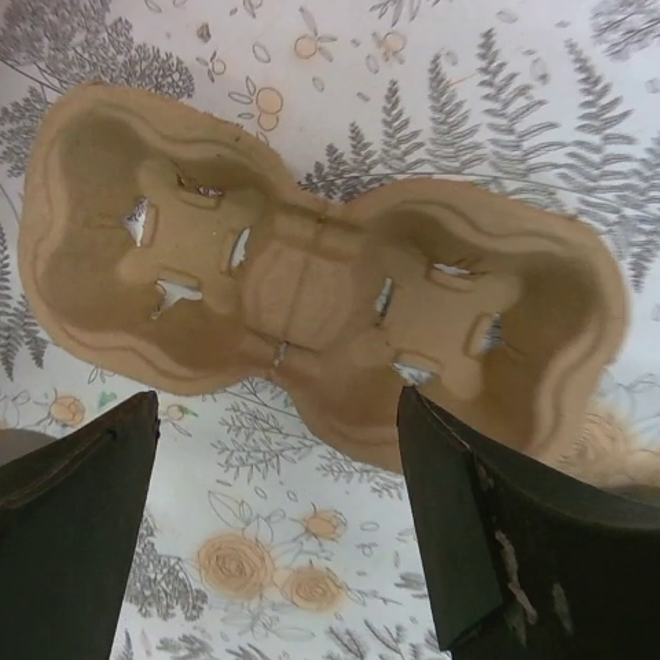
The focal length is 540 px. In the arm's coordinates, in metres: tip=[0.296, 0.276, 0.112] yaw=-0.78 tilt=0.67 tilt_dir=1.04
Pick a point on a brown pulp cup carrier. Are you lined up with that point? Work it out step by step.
Brown pulp cup carrier: at (182, 267)
Spot straight below the gripper: (307, 355)
Gap right in the image ≈ -0.061 m
Gap up in the image ≈ 0.028 m
Image right, in the arm's axes = (cos(yaw), sin(yaw)) = (cos(-0.78), sin(-0.78)) = (0.711, -0.703)
Image up, in the arm's axes = (-sin(yaw), cos(yaw)) = (0.703, 0.711)
Move = gap right × image right + gap up × image up = -0.061 × (0.711, -0.703) + 0.028 × (0.703, 0.711) = (-0.024, 0.063) m
Goal = tip + move = (0.296, 0.276) + (-0.024, 0.063) = (0.272, 0.339) m
Length of the move = √((-0.024)² + 0.063²) = 0.067 m
Lined up (within 0.02 m)? 0.067 ≥ 0.02, so no
